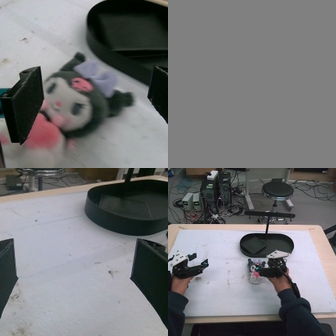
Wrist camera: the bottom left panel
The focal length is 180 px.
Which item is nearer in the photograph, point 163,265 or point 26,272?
point 163,265

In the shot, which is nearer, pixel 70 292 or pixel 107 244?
pixel 70 292

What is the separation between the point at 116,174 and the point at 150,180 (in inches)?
91.69

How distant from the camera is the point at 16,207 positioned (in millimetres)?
333

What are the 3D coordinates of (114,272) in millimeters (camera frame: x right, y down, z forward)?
(38, 25, 238)

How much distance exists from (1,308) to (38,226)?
0.742 ft

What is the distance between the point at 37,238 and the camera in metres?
0.266

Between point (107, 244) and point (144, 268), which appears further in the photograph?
point (107, 244)

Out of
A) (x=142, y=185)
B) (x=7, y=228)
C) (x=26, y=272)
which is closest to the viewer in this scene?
(x=26, y=272)

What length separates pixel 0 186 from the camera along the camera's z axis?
2008 millimetres

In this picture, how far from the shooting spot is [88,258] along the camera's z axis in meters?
0.251

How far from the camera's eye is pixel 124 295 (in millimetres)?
210

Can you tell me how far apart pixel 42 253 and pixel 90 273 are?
0.230 ft

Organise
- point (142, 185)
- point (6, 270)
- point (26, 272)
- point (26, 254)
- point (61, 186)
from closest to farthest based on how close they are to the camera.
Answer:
point (6, 270) → point (26, 272) → point (26, 254) → point (142, 185) → point (61, 186)

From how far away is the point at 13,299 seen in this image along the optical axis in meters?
0.178

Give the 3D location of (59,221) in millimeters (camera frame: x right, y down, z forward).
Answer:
(-43, -53, 314)

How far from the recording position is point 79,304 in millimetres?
190

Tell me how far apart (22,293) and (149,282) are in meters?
0.136

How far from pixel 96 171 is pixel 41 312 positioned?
8.663 feet

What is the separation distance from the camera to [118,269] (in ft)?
0.796

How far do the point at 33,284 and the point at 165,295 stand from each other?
0.147 metres

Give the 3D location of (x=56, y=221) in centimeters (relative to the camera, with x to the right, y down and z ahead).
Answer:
(-4.9, -5.2, 31.2)

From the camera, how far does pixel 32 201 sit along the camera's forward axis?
0.362m
